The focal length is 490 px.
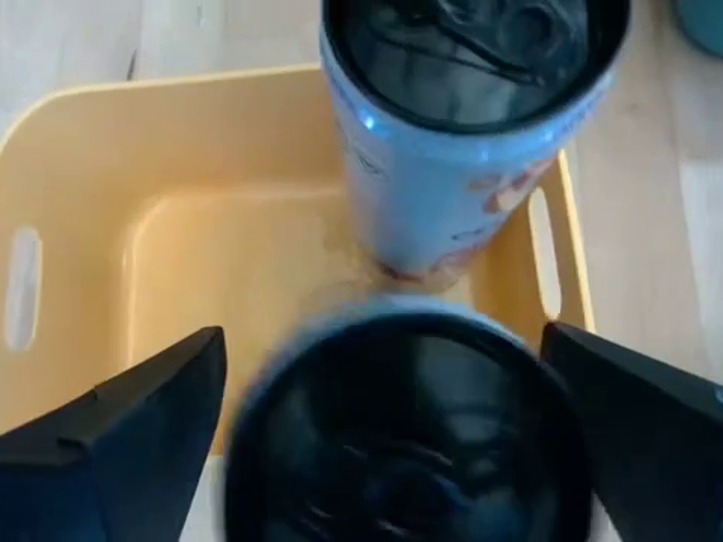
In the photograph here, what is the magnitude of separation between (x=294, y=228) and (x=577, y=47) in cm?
17.6

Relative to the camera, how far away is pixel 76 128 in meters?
0.193

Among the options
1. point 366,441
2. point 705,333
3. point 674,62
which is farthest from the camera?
point 674,62

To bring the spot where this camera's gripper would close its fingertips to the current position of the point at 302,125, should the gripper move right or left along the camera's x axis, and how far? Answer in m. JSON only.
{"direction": "left", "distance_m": 0.031}

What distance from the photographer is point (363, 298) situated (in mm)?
235

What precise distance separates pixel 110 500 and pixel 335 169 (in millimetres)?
190

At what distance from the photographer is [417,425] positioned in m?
0.093

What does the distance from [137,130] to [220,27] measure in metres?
0.111

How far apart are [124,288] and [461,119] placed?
21.1 cm

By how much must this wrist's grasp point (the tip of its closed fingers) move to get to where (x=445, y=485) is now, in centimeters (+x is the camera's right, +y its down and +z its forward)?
(0.9, 2.1, -1.9)

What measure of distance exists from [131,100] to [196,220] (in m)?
0.075

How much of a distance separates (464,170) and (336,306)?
151mm

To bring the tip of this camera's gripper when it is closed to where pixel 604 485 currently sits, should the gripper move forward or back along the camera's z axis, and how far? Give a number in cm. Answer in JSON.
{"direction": "back", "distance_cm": 2.1}

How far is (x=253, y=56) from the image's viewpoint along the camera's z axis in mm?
271

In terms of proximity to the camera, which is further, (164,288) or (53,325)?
(164,288)

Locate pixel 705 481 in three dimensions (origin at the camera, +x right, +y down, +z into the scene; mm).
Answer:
(47, 29, 67)

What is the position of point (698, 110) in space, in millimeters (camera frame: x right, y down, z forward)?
(170, -81, 250)

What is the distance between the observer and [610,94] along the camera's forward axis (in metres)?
0.254

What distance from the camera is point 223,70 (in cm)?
27.0

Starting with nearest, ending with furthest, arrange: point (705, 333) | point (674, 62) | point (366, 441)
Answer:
point (366, 441)
point (705, 333)
point (674, 62)

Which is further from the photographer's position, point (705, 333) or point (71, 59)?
point (71, 59)

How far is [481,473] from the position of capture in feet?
0.299

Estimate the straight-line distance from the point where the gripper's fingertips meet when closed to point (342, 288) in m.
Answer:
0.128

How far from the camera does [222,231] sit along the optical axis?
0.808ft

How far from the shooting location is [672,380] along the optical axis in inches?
3.14

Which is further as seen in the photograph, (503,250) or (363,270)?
(363,270)

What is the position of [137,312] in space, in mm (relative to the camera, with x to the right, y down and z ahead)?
(-112, 21, 239)
